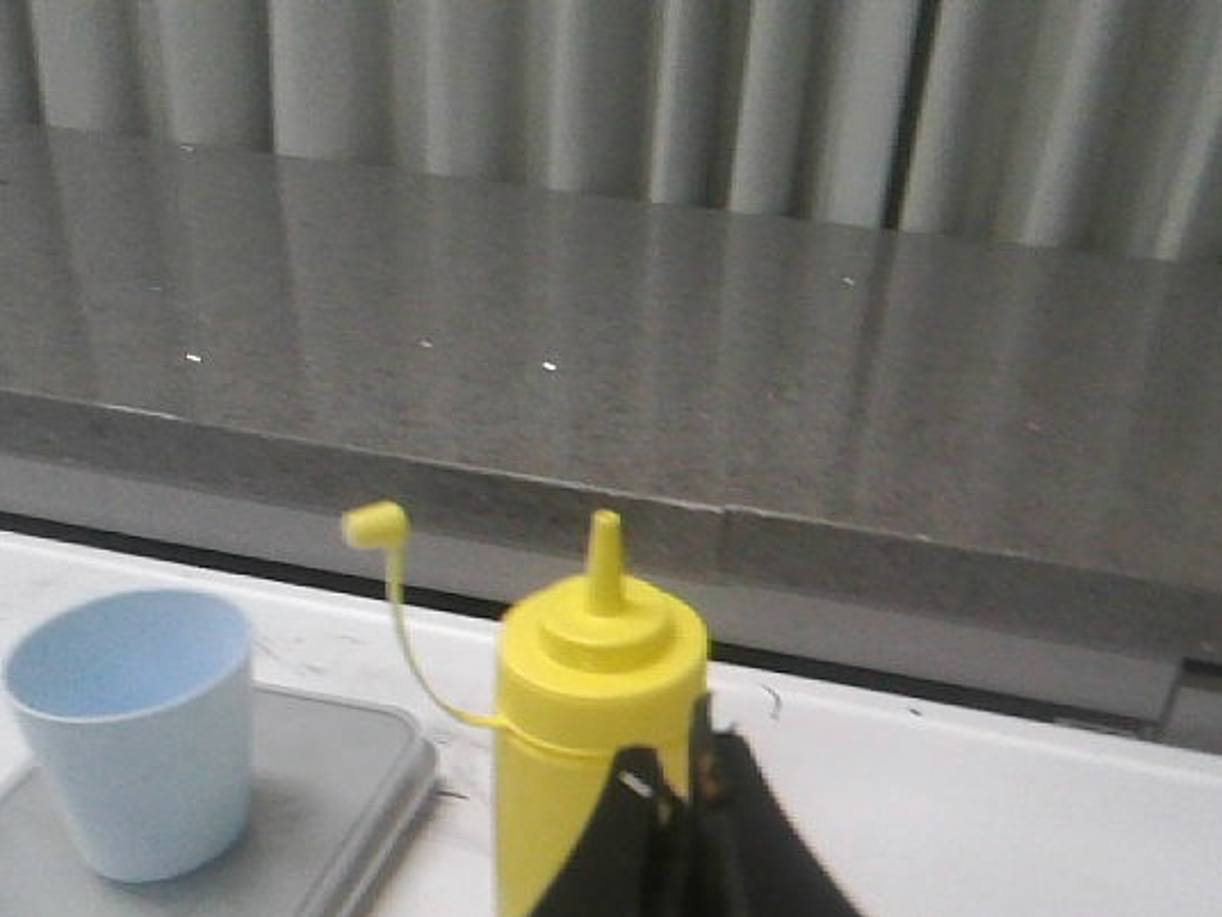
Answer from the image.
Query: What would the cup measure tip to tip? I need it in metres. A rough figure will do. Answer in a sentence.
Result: It's 0.10 metres long.
